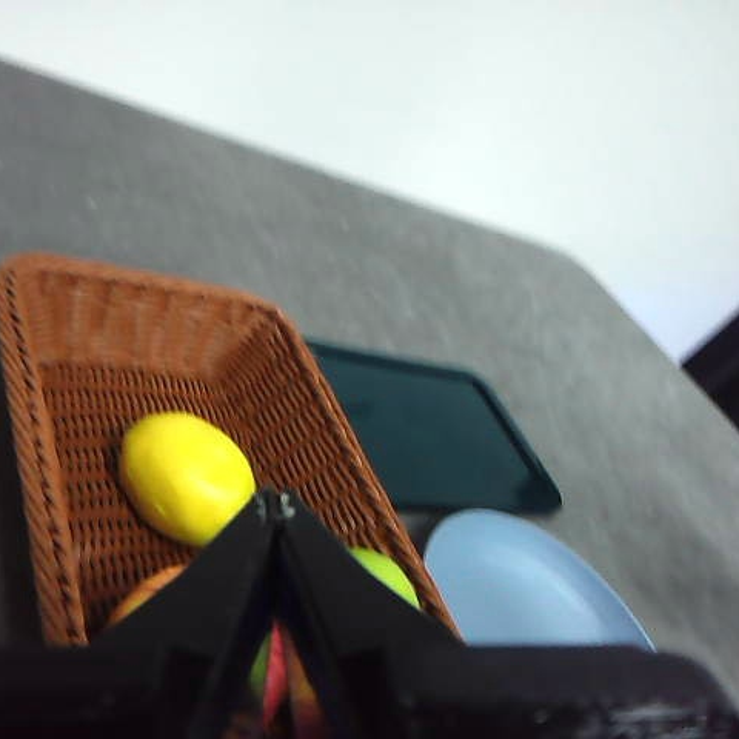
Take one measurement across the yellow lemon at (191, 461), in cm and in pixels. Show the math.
True span ≈ 5.8 cm
Edges: (138, 515), (222, 431)
Span in pixels = sqrt((222 - 138)^2 + (515 - 431)^2) = 119 px
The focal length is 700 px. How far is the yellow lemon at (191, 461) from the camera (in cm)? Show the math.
Depth = focal length * true span / span in pixels = 700 * 5.8 / 119 = 34.1 cm
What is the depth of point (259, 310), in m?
0.463
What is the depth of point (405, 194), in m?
0.974
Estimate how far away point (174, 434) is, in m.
0.344
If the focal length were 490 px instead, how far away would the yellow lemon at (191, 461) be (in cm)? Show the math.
Depth = focal length * true span / span in pixels = 490 * 5.8 / 119 = 23.9 cm
